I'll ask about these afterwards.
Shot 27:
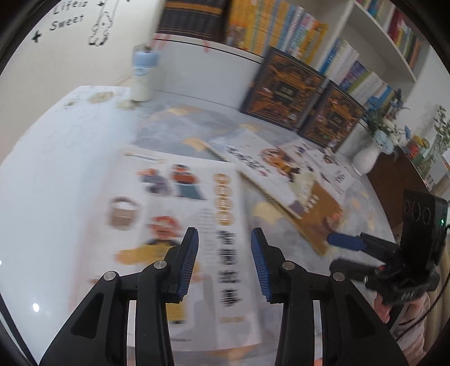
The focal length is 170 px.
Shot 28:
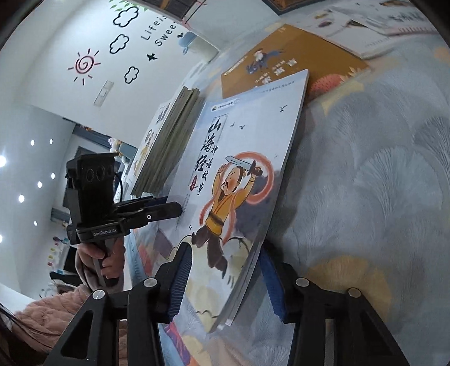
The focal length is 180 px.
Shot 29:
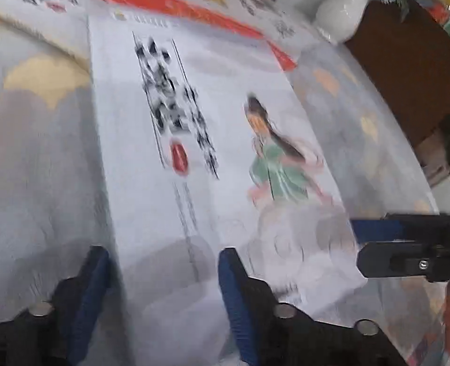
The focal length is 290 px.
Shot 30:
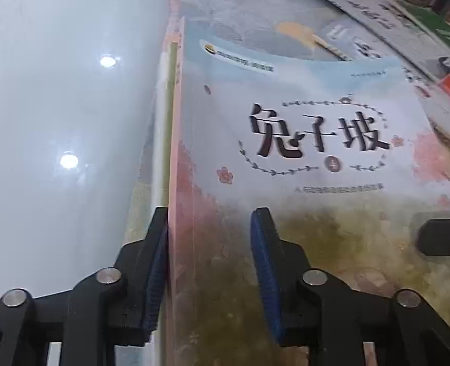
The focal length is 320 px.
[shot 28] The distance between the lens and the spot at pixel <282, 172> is 10.7 centimeters.
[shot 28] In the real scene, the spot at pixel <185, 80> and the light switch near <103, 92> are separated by 111.8 centimeters, point to point.
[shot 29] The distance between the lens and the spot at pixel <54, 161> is 12.0 centimeters.
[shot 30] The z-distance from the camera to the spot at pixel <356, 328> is 6.1 centimeters.
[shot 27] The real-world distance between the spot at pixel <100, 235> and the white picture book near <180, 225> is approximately 8.6 centimeters.
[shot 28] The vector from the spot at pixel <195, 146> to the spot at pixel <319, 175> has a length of 18.6 centimeters.
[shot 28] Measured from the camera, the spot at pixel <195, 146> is 24.5 centimeters away.
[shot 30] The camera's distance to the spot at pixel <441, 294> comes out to 13.4 centimeters.
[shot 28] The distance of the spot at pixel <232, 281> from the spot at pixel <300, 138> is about 10.6 centimeters.
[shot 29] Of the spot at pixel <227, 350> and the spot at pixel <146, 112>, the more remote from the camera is the spot at pixel <146, 112>.
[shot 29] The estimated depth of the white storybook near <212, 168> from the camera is 16.3 centimeters.
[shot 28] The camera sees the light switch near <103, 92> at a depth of 120.5 centimeters.
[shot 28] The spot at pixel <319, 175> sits 9.0 centimeters from the camera.
